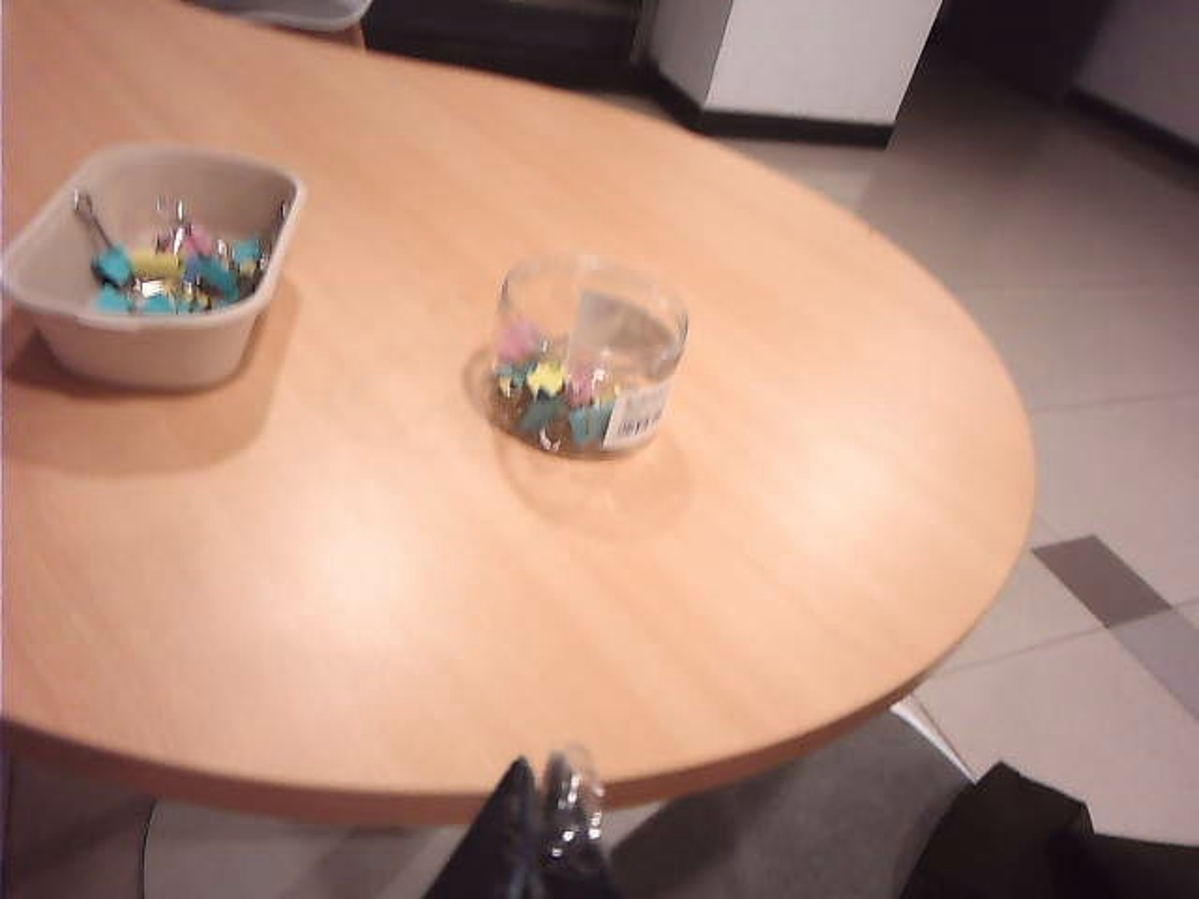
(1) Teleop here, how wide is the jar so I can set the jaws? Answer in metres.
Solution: My estimate is 0.092 m.
